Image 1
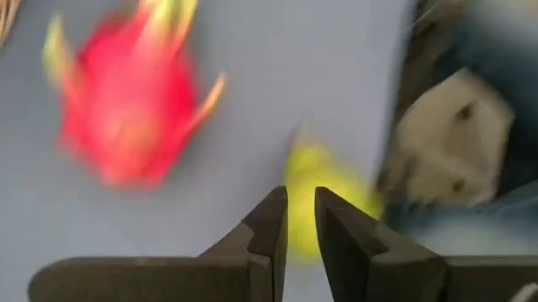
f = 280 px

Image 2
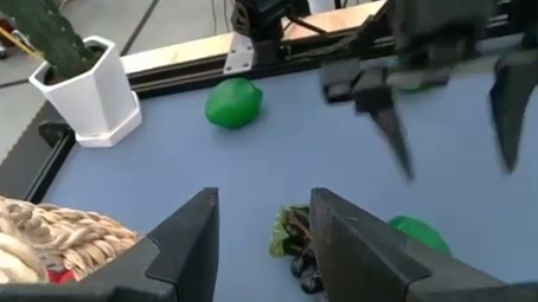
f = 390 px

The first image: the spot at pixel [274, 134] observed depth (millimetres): 267
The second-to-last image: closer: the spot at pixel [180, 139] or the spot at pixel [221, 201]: spot at pixel [180, 139]
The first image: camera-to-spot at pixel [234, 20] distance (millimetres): 279
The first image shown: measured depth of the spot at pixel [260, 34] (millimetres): 281
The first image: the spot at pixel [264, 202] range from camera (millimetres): 90
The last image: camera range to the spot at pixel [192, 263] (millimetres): 68
